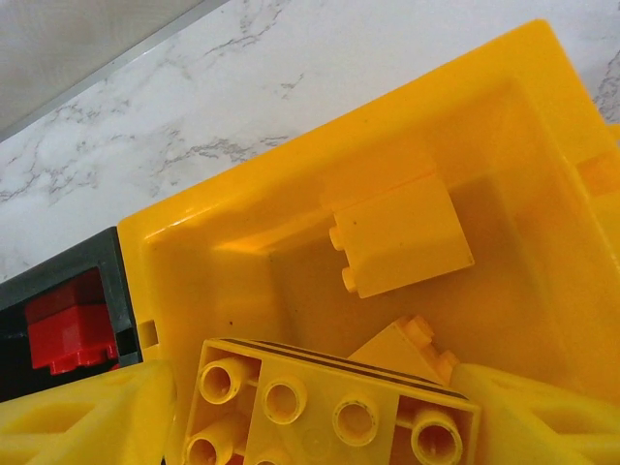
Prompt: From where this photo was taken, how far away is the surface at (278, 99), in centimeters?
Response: 18.8

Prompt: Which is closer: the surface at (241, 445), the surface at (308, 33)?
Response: surface at (241, 445)

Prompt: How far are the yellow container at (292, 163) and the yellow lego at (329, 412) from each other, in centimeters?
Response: 5.8

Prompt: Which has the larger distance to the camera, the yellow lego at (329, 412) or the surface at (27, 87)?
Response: surface at (27, 87)

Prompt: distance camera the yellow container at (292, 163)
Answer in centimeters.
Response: 9.6

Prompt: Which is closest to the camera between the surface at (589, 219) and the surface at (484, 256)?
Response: surface at (589, 219)

